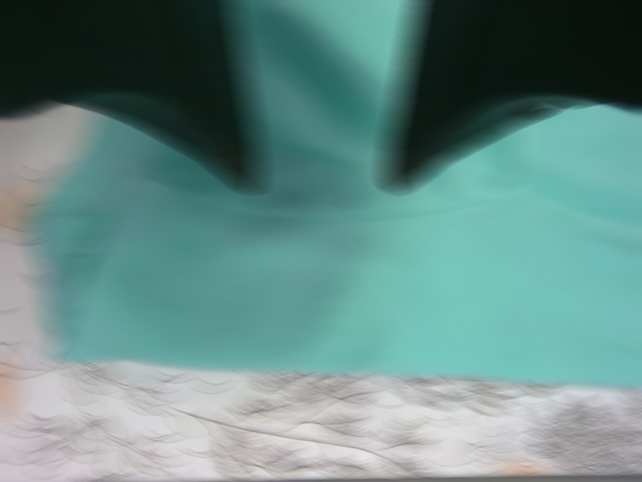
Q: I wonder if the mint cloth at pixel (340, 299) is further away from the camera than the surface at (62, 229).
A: yes
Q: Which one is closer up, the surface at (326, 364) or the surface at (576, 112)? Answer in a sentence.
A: The surface at (326, 364) is the nearer one.
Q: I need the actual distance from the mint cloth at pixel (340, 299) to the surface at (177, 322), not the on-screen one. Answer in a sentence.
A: That's roughly 6.8 cm.
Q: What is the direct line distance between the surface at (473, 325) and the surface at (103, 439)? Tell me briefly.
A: About 17.2 cm, straight-line.
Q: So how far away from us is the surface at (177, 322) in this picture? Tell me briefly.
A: 14.9 cm.
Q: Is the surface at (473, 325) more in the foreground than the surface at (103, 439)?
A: no
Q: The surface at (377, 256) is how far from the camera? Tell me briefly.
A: Around 18.3 cm.
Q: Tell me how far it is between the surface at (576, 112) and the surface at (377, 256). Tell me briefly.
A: approx 15.9 cm
